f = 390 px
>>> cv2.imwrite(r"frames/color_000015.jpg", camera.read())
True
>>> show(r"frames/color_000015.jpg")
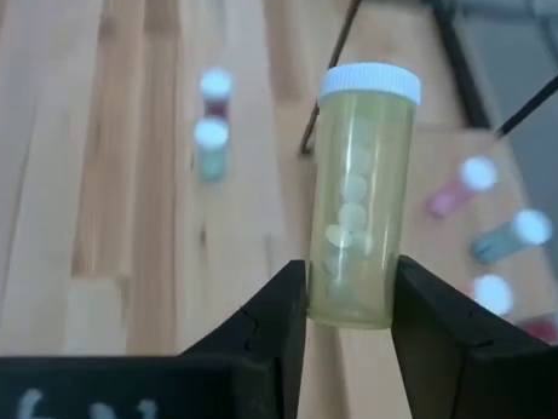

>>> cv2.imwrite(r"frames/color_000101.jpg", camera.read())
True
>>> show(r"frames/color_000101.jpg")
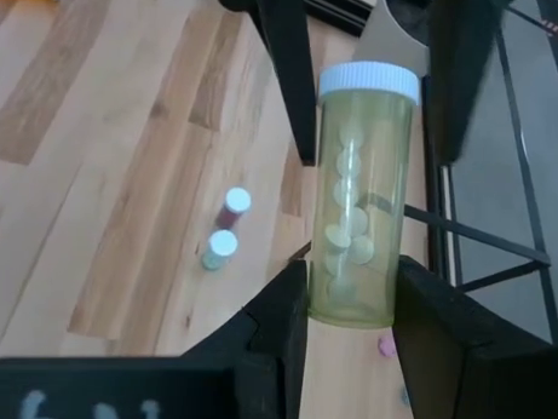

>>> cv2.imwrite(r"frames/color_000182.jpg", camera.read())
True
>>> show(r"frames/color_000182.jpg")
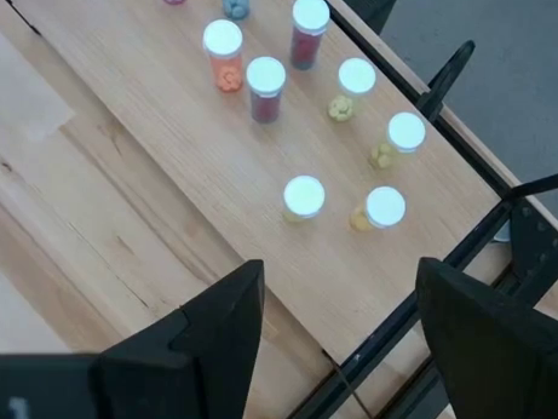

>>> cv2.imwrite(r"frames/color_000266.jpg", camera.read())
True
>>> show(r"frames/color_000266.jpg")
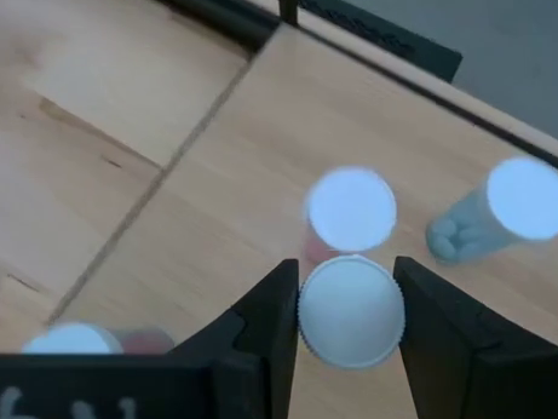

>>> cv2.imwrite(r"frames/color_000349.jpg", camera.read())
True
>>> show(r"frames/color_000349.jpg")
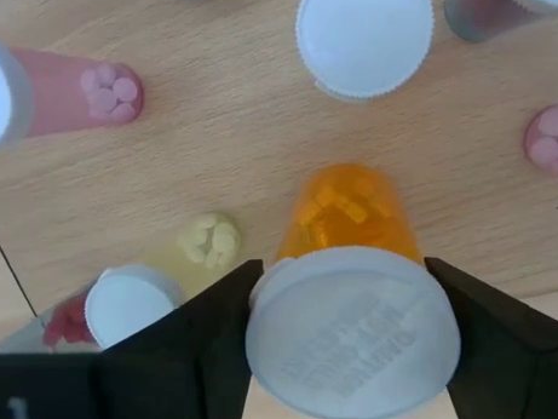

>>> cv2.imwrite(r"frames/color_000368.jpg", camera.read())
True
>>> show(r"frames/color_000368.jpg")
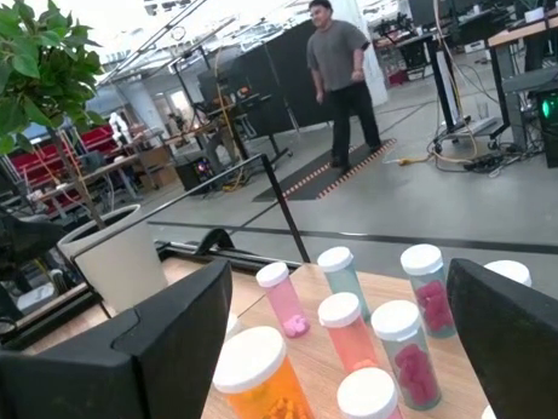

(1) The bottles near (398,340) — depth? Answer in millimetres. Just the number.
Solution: 204
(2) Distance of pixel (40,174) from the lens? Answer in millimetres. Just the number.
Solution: 4663
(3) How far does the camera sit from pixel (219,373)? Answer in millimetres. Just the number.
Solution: 214
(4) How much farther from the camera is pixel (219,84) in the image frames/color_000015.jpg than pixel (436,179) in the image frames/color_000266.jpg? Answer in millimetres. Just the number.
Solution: 157
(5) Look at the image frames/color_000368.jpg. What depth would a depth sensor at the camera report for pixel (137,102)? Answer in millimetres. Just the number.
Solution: 5377
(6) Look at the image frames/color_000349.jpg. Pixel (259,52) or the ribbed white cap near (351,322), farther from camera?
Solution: pixel (259,52)
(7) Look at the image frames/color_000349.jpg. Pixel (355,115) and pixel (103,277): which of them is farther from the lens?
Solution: pixel (355,115)
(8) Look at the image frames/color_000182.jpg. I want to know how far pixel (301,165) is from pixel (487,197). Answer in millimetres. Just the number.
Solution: 160
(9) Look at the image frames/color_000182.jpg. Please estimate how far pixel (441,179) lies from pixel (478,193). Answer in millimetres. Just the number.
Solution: 35
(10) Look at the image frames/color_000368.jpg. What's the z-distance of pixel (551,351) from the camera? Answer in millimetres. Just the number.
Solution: 64
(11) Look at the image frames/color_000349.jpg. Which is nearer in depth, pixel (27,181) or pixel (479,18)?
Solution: pixel (479,18)
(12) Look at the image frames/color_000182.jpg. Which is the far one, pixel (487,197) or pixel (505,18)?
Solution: pixel (505,18)
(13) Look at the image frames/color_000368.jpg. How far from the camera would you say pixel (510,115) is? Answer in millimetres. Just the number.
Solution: 2691
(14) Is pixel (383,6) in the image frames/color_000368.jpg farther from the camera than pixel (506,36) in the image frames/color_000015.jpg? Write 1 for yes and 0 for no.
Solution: 1
